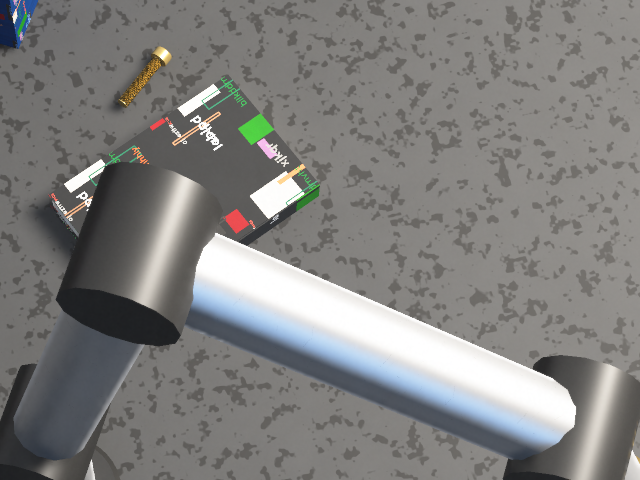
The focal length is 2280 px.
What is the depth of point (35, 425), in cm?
149.3
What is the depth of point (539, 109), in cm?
190.2
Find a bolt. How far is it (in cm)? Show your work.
Pixel: (145, 75)
Edges: (118, 102), (166, 50)
Apparent size = sqrt((166 - 118)^2 + (102 - 50)^2) = 71 px
Real size ≈ 6.0 cm
Distance = focal length * real size / apparent size = 2280 * 6.0 / 71 = 192.7 cm
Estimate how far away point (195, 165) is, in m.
1.844
